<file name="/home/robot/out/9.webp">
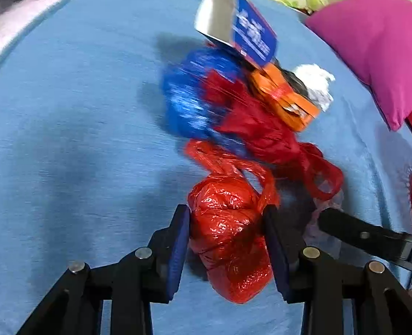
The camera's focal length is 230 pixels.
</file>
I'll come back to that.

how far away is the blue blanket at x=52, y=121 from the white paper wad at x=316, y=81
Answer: 30.0 cm.
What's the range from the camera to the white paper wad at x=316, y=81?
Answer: 24.6 cm.
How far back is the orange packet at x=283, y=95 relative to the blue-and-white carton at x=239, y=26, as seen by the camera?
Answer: 3.3 cm.
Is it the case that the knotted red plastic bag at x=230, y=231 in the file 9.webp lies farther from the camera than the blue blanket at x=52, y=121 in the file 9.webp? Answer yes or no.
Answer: No.
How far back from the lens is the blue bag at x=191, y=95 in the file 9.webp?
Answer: 16.3 cm.
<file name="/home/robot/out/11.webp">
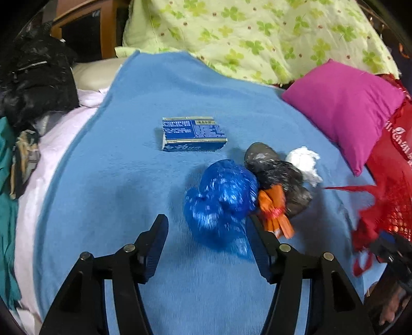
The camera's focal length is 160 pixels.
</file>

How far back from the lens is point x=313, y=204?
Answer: 21.4 cm.
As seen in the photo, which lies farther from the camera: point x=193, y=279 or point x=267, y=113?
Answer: Point x=267, y=113.
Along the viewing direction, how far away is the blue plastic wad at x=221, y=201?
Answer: 14.9 cm.
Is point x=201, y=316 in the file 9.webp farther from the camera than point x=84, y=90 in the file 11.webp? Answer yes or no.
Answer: No.
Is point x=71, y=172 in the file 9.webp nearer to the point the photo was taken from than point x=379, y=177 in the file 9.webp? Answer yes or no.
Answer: Yes.
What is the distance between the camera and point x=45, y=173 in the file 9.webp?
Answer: 14.9 cm.
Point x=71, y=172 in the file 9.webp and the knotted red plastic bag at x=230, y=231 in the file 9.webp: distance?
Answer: 13.0 cm.
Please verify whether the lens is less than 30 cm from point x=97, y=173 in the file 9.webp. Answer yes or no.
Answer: Yes.
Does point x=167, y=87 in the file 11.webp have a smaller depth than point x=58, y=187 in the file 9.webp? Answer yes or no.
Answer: No.
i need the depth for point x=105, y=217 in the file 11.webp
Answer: 16.7 cm.
